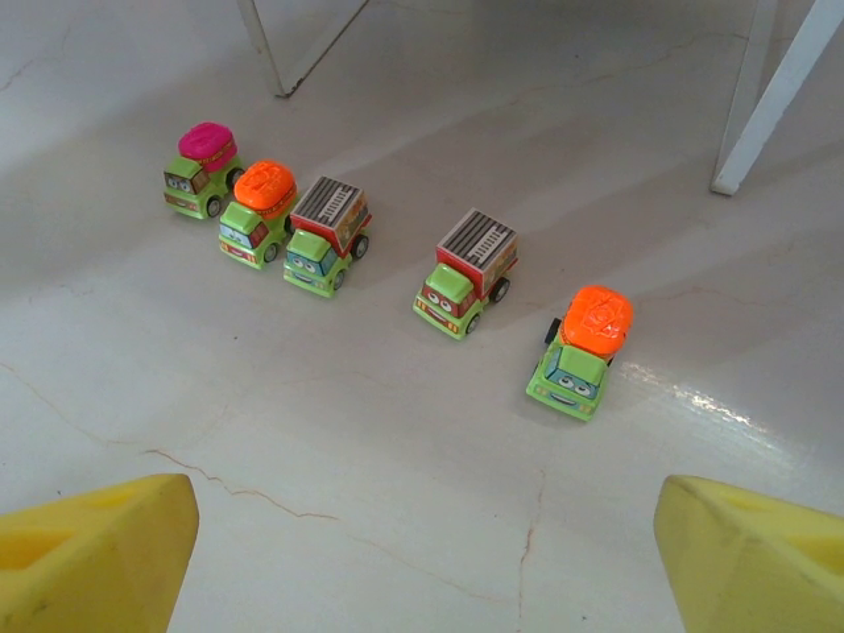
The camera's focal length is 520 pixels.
Suppose two copies of the orange-topped toy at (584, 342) slid sideways at the same speed in opposite directions. Which way, left or right, is the one that exits the photo first going? Return JSON. Answer: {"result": "right"}
Suppose a fan blew on the orange-topped toy from the side that faces the centre of the picture. Which way would it get pushed, right or left? Return JSON. Answer: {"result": "right"}
